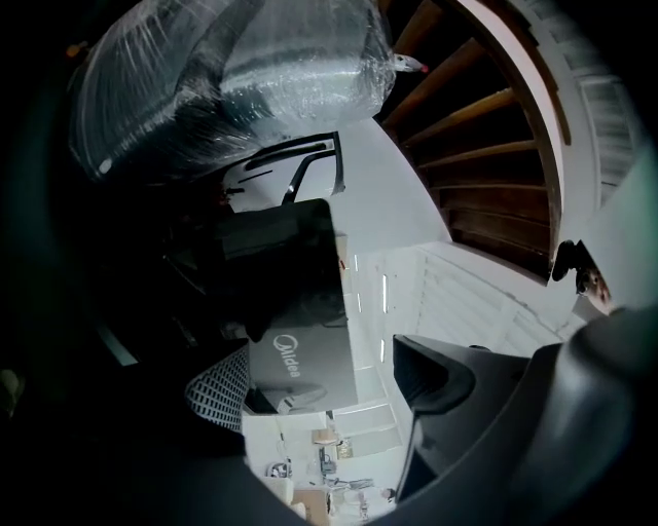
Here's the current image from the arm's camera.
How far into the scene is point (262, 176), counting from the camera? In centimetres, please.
89.3 centimetres
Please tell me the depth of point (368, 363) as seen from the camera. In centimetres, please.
504.0 centimetres
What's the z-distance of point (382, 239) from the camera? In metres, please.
1.681 metres
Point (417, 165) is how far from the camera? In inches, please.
51.1 inches
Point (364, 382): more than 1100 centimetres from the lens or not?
no
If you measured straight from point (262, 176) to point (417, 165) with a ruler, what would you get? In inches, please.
57.4 inches
